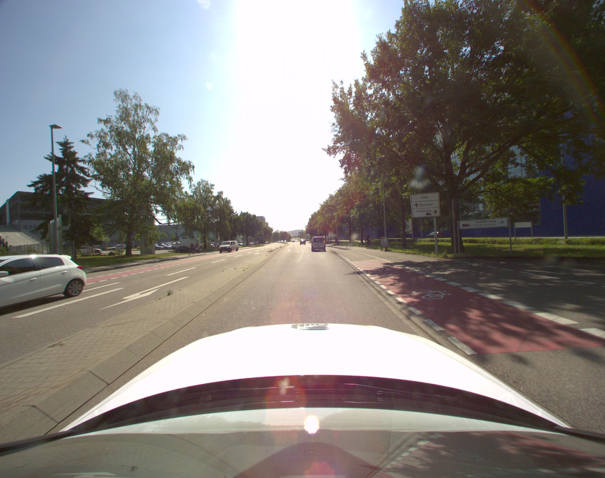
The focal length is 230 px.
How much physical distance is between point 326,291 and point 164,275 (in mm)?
9624

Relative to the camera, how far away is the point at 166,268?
1590cm

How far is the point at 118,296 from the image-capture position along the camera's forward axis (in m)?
7.02

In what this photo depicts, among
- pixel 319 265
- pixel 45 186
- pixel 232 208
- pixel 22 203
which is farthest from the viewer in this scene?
pixel 22 203

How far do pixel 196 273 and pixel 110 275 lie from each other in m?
6.56

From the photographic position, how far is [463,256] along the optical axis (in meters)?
11.5

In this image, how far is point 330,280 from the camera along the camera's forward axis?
8202 mm

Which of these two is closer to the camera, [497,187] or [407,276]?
[407,276]

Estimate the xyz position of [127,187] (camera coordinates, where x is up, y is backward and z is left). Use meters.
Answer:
(6.59, -30.13, 23.84)

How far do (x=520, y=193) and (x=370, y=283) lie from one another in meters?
17.3

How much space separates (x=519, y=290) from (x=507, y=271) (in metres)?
2.70

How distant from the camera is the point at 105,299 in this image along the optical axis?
6618mm

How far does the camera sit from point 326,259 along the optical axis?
16483mm

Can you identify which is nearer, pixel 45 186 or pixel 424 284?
pixel 424 284

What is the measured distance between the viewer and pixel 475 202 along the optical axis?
1912cm

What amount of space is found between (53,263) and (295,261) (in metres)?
11.1

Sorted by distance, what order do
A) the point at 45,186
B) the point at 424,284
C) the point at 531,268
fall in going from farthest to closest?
the point at 45,186
the point at 531,268
the point at 424,284

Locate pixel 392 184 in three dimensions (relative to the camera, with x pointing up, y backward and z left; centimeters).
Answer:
(338, -1447, -549)

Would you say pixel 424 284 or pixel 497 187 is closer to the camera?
pixel 424 284

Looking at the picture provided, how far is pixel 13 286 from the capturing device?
5.85 m

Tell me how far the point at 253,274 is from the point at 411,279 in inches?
248

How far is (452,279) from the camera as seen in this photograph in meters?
6.91

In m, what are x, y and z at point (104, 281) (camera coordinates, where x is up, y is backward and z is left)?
(-2.10, -10.94, 9.78)
